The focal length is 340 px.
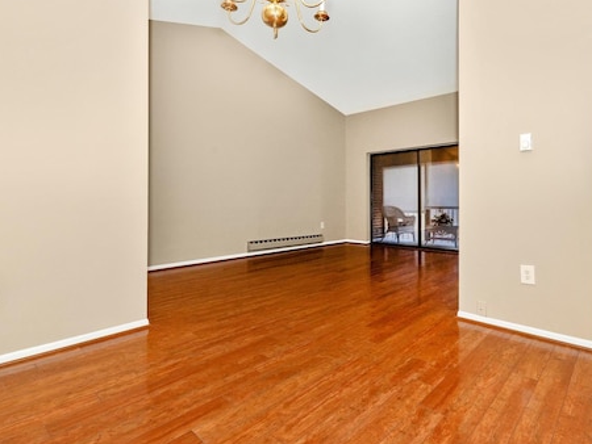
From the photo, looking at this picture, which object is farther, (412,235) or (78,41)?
(412,235)

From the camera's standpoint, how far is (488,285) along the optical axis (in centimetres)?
248

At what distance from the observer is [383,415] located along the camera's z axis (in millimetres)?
1565

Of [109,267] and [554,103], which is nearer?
[554,103]

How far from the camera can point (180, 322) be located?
286 cm

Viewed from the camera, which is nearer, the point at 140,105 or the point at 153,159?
the point at 140,105

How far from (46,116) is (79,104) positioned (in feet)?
0.67

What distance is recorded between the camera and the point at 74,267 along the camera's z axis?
2.51m

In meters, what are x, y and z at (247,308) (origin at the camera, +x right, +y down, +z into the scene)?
(-0.40, 0.74, 3.14)

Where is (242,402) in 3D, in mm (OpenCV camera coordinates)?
(-241, 858, 1749)

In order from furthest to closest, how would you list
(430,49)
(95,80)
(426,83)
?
(426,83) → (430,49) → (95,80)

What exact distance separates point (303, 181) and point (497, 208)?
13.3 feet

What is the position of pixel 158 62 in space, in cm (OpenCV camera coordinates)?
(-180, -214, 459)

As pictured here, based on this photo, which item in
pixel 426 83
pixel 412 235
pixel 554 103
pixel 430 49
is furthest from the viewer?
pixel 412 235

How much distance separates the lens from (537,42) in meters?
2.09

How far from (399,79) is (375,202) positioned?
7.77ft

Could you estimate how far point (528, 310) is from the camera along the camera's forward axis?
2.29m

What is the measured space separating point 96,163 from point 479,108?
2839 mm

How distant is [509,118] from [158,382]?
2.79m

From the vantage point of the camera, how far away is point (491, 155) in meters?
2.40

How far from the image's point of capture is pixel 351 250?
608cm

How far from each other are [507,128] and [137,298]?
9.98 ft

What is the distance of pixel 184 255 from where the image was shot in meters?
4.97
